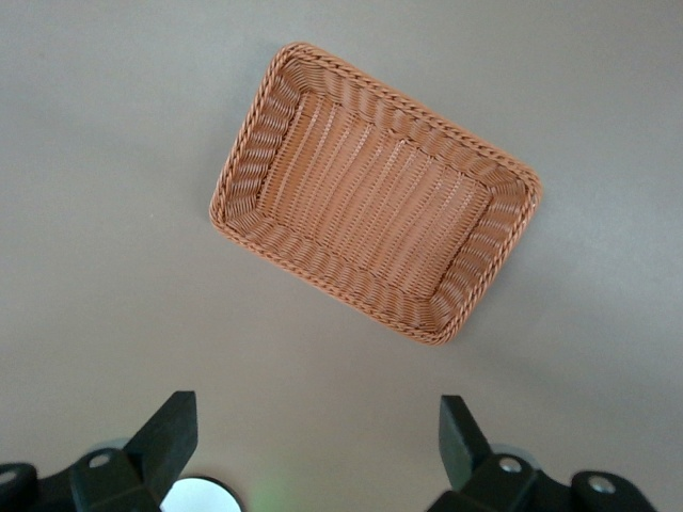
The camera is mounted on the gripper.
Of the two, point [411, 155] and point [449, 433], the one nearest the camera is point [449, 433].
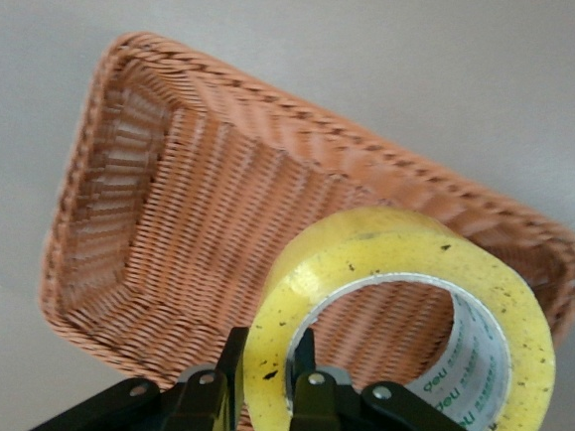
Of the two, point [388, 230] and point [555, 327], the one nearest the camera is point [388, 230].
